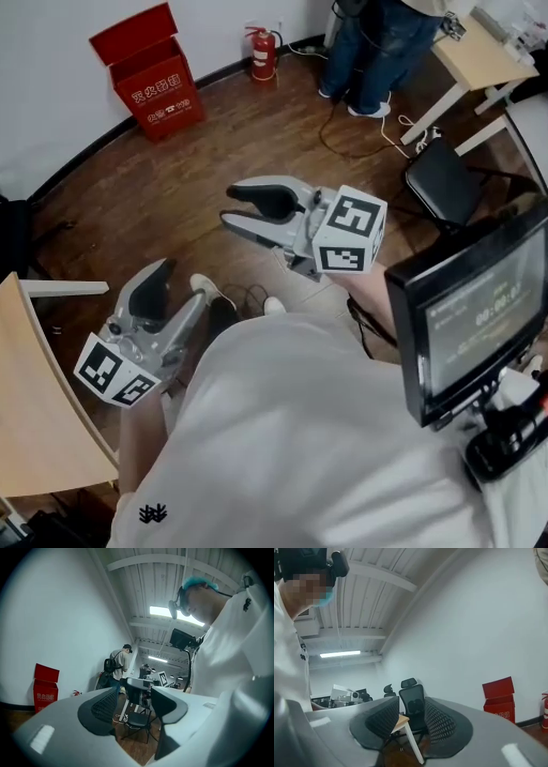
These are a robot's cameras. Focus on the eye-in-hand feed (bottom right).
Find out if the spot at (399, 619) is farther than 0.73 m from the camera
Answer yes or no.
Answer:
Yes
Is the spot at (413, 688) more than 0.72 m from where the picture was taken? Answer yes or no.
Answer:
Yes
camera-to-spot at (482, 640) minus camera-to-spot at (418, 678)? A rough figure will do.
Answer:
About -0.9 m
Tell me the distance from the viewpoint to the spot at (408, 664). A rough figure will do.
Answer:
About 1.7 m
